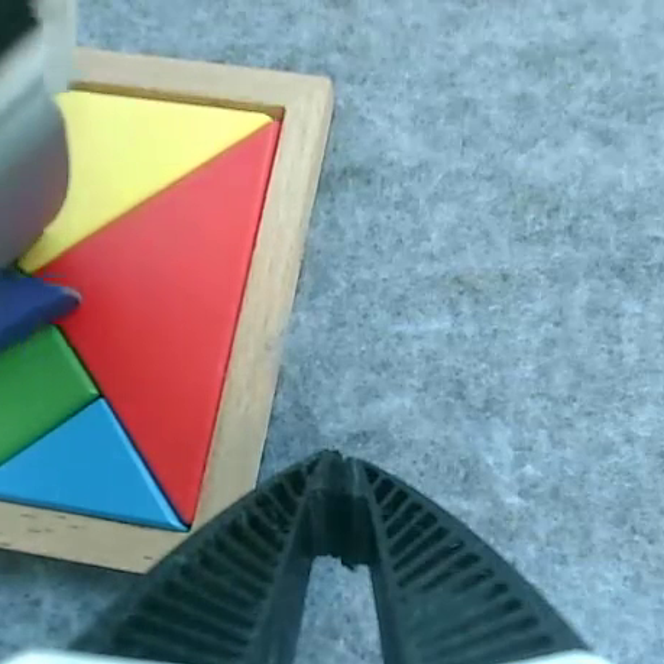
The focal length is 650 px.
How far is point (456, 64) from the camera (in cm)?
16.7
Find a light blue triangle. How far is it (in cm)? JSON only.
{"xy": [86, 470], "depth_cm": 13.5}
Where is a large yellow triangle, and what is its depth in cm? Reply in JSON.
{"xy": [133, 145], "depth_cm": 15.4}
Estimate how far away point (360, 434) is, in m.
0.144
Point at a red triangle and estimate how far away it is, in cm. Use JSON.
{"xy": [159, 275], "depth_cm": 14.6}
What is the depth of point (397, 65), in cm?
16.7
